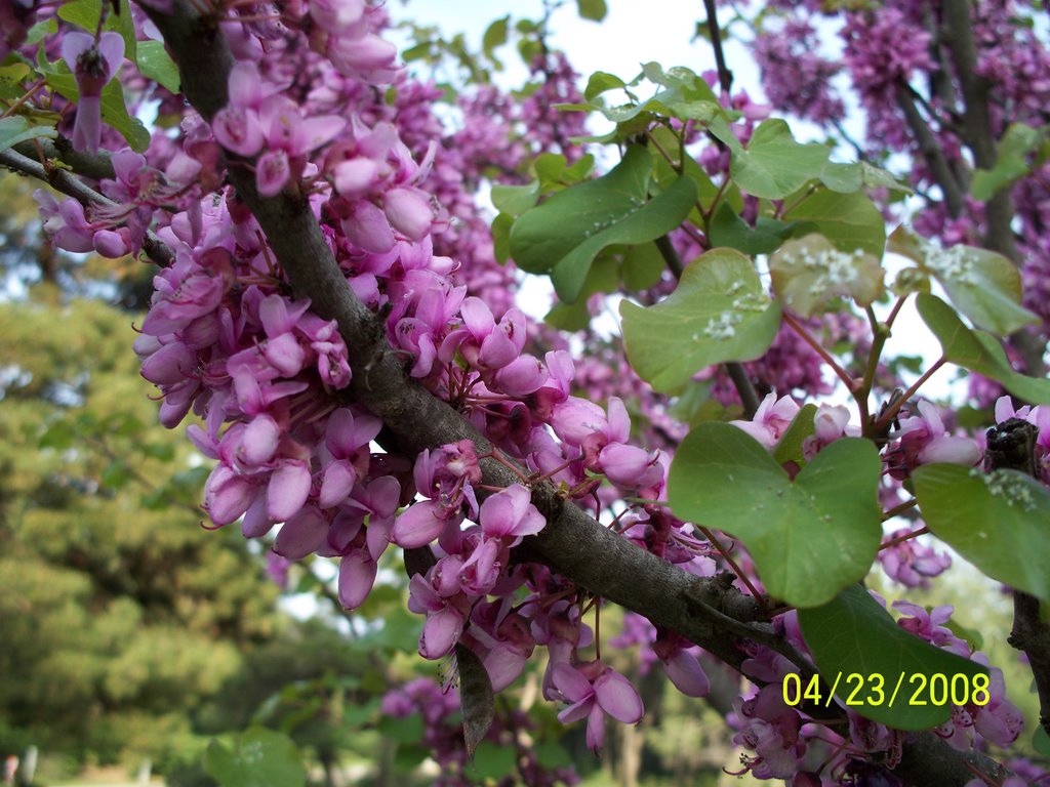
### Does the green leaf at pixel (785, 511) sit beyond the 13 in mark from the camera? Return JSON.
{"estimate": false}

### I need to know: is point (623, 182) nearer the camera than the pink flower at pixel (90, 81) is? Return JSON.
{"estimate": false}

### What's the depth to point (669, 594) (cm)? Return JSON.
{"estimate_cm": 26.2}

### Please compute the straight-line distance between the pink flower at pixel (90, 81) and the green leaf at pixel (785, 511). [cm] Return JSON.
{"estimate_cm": 17.5}

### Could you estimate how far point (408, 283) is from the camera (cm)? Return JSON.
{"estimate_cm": 26.1}

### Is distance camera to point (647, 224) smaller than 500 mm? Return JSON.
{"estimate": true}

